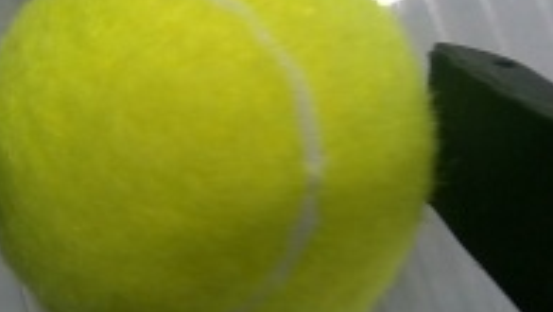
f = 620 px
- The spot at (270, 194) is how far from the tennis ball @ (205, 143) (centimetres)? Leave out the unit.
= 1.0
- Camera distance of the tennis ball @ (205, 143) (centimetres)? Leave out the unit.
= 7.2
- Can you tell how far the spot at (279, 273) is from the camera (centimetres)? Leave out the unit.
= 7.8
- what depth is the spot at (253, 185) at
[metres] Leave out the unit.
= 0.073
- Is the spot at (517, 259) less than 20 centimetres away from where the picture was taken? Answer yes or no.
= yes
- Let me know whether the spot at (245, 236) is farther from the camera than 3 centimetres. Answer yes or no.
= yes
